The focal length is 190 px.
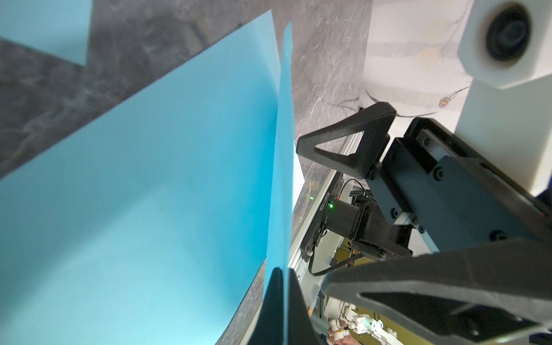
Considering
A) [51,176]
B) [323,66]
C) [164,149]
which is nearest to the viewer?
[51,176]

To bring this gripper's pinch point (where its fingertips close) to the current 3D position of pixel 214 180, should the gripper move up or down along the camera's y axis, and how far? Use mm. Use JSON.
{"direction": "up", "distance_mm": 45}

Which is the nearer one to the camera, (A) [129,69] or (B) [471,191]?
(A) [129,69]

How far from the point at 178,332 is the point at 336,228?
0.966ft

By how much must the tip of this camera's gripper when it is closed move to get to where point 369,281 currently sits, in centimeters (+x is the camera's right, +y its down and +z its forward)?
(3.4, -1.0, -2.1)

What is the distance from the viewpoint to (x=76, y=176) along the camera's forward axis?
0.07 metres

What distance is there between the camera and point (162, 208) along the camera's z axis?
96 millimetres

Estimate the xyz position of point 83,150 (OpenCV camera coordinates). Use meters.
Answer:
(-0.067, -0.006, 0.066)

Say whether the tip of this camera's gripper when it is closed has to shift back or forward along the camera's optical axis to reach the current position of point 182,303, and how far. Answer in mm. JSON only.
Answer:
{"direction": "forward", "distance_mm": 31}

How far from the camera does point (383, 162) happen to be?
0.18m

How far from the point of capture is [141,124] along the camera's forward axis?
3.09 inches

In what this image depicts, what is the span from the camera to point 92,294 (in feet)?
0.26

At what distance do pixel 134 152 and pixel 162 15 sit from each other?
51mm

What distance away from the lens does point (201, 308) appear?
0.479 ft

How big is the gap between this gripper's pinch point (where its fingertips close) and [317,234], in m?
0.29

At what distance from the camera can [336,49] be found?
0.793ft

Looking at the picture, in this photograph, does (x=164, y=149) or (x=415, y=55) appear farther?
(x=415, y=55)

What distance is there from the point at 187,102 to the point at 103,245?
2.63 inches

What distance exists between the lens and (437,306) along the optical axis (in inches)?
3.63

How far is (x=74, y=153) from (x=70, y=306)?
5.7 cm

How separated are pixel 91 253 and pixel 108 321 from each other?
0.121 ft

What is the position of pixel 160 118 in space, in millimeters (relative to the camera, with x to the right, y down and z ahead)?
(-52, -21, 84)

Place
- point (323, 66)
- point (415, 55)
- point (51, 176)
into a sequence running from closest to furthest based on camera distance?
point (51, 176) → point (323, 66) → point (415, 55)

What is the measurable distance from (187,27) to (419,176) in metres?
0.16

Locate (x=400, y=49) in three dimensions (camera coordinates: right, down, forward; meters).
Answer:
(0.264, -0.250, 0.424)

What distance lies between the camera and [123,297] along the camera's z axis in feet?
0.30

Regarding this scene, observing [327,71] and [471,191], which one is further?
[327,71]
